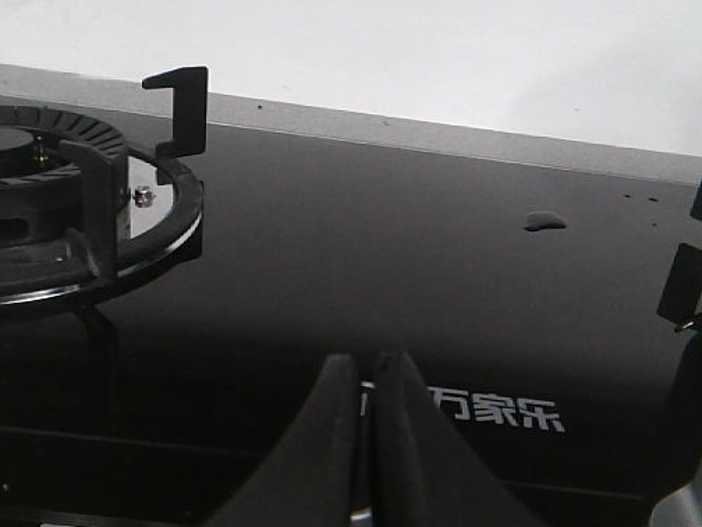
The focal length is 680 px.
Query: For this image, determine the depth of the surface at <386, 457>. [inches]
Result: Its depth is about 3.7 inches.
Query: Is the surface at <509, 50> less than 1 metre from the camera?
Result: yes
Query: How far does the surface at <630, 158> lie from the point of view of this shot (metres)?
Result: The depth is 0.541 metres.
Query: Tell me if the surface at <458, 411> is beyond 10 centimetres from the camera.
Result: yes
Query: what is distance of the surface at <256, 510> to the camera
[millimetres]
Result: Looks like 72 millimetres.
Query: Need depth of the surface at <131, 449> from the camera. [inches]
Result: Depth: 8.4 inches.
